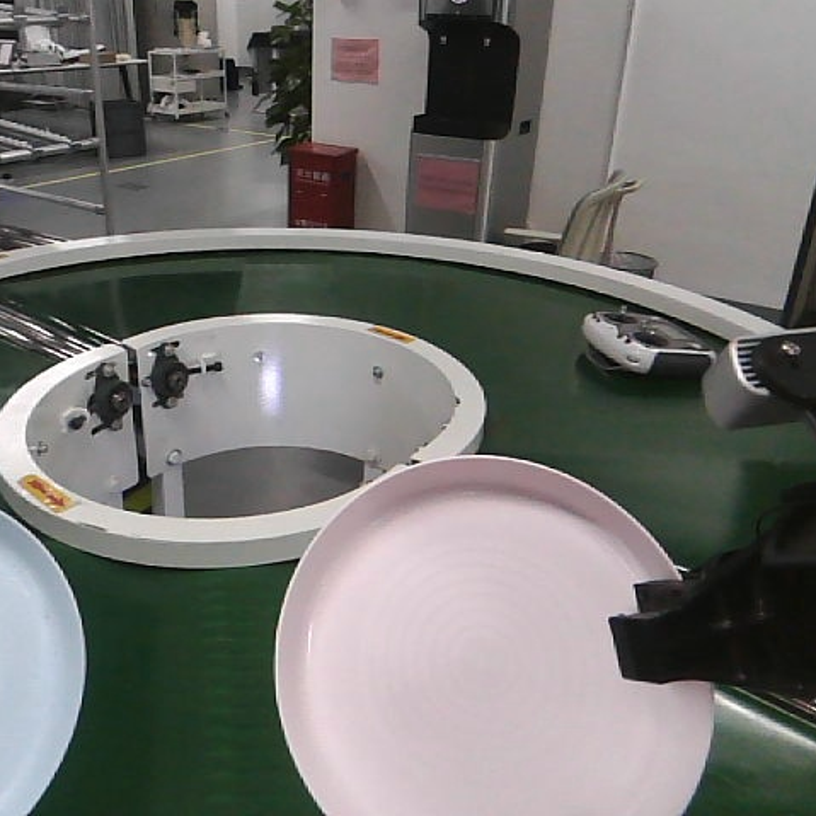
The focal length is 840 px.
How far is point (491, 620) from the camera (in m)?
0.386
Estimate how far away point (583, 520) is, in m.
0.396
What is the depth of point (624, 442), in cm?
108.6
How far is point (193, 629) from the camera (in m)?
0.762
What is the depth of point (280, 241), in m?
1.836
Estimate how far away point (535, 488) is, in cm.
40.1
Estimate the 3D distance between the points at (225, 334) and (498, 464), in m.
0.987
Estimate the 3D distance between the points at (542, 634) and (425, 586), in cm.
5.7
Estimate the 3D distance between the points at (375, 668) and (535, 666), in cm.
7.2
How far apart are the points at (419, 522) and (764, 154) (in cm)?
333.9
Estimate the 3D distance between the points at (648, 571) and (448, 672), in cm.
10.1
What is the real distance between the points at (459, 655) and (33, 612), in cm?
21.1
